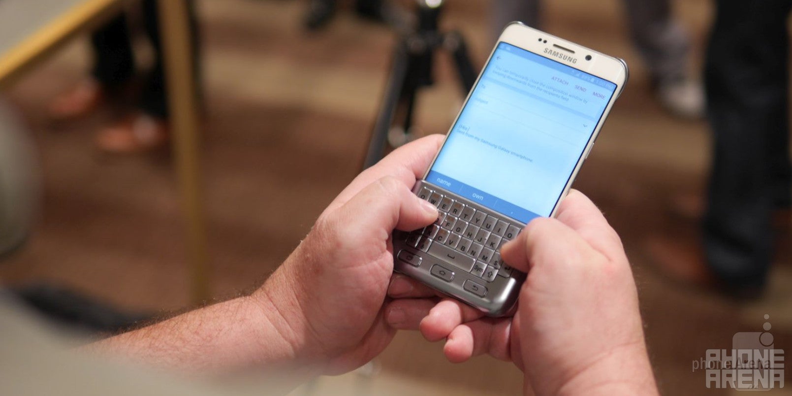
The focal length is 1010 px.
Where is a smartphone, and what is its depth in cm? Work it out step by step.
Position in the image: (507, 162)
Endpoints: (438, 288), (573, 44)
Size in the image = √((573 − 438)² + (288 − 44)²) = 279 px
Real size ≈ 15.5 cm
Distance = focal length × real size ÷ size in the image = 1010 × 15.5 ÷ 279 = 56.1 cm
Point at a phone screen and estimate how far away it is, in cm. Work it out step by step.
Position in the image: (521, 134)
Endpoints: (467, 197), (581, 59)
Size in the image = √((581 − 467)² + (197 − 59)²) = 179 px
Real size ≈ 10.0 cm
Distance = focal length × real size ÷ size in the image = 1010 × 10.0 ÷ 179 = 56.4 cm
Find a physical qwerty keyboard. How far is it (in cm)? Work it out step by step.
Position in the image: (461, 238)
Endpoints: (408, 234), (500, 248)
Size in the image = √((500 − 408)² + (248 − 234)²) = 93 px
Real size ≈ 5.1 cm
Distance = focal length × real size ÷ size in the image = 1010 × 5.1 ÷ 93 = 55.4 cm
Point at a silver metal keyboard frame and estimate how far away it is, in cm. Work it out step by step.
Position in the image: (456, 286)
Endpoints: (397, 232), (513, 305)
Size in the image = √((513 − 397)² + (305 − 232)²) = 137 px
Real size ≈ 7.2 cm
Distance = focal length × real size ÷ size in the image = 1010 × 7.2 ÷ 137 = 53.1 cm
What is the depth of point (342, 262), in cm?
51.6
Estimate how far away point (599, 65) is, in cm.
56.0
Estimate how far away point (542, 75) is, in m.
0.569
